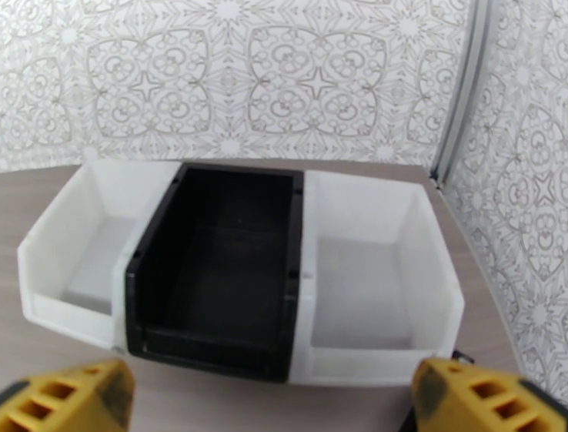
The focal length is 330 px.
- the point at [346, 14] z-depth: 352 mm.
- depth reading for the containers located at [225, 218]: 333 mm.
- the point at [161, 403] depth value: 202 mm.
